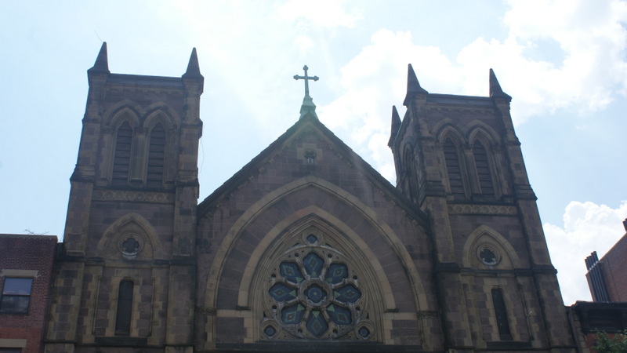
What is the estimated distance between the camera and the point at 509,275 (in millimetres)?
25531

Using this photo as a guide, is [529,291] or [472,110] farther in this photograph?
[472,110]

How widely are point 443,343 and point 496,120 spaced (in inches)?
436

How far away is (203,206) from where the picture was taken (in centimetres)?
2494

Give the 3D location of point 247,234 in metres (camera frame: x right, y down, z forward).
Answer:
(-2.37, 2.06, 24.77)

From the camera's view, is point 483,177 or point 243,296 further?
point 483,177

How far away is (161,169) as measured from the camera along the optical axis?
2641 centimetres

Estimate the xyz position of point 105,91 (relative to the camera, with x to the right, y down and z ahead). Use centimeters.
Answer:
(-830, -339, 2758)

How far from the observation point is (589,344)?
952 inches

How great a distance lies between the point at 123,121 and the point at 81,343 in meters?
9.31

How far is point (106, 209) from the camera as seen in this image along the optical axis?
80.7 feet

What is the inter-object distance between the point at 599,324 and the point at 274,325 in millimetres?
11626

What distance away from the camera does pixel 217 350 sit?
2214cm

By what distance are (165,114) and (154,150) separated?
160cm

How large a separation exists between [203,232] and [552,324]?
12690 millimetres

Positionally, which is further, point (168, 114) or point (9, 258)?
point (168, 114)

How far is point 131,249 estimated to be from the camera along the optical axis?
23969 millimetres

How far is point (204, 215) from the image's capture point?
24.8 metres

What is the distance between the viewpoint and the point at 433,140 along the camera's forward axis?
2855cm

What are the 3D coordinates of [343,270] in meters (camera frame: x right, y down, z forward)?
(1.10, 3.40, 25.08)

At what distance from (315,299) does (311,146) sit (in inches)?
252
